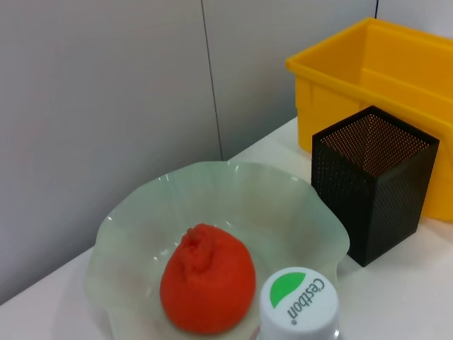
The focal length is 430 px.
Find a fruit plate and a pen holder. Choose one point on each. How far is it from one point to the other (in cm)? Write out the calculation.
Fruit plate: pixel (265, 205), depth ≈ 42.2 cm
Pen holder: pixel (373, 162), depth ≈ 42.4 cm
Difference in the image plane ≈ 11.4 cm
Depth difference = 42.4 - 42.2 = 0.2 cm
Distance = √(difference in the image plane² + depth difference²) = √(11.4² + 0.2²) = 11.4 cm
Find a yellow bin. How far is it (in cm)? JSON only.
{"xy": [386, 65], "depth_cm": 51.7}
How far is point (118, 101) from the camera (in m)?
0.448
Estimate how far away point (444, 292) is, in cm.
36.5
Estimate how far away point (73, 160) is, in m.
0.440
